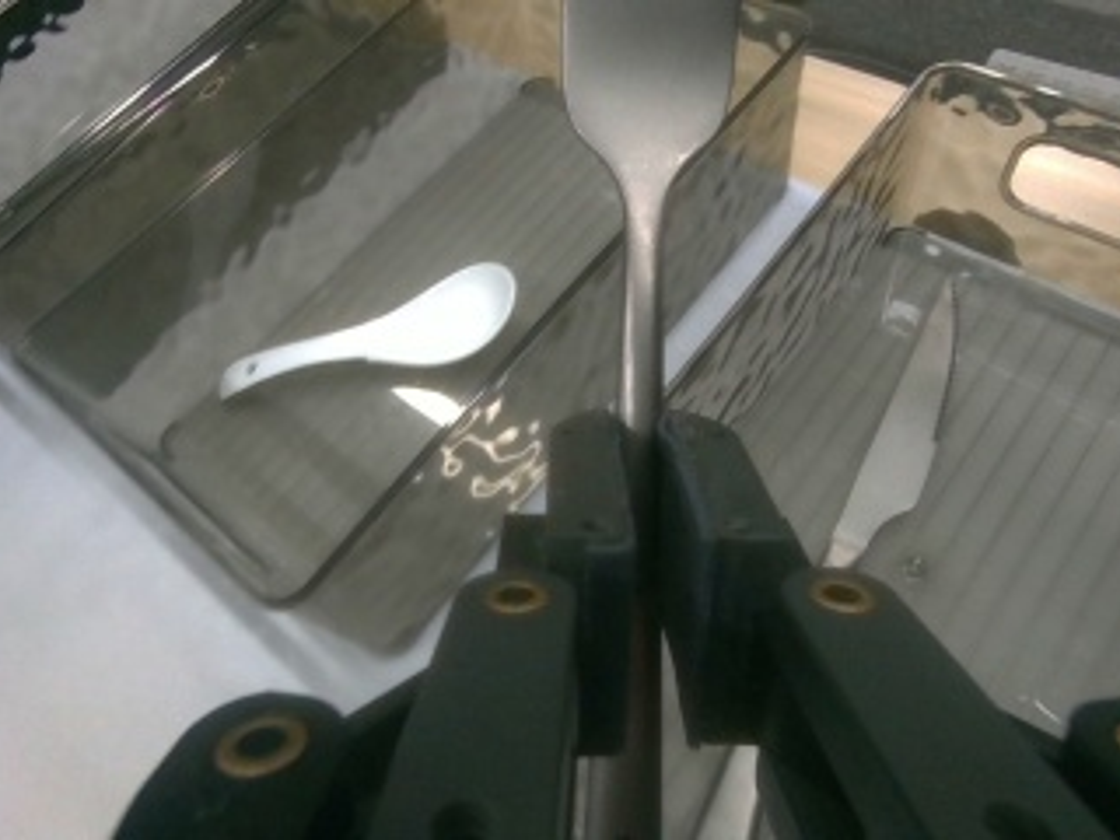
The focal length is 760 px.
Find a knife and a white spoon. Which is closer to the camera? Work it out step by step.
Knife: at (901, 435), depth ≈ 26.6 cm
White spoon: at (369, 348), depth ≈ 30.5 cm
Comparison: 26.6 < 30.5
Closer to the camera: knife
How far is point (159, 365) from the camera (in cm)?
30.2
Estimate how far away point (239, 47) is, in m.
0.315
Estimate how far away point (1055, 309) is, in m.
0.281
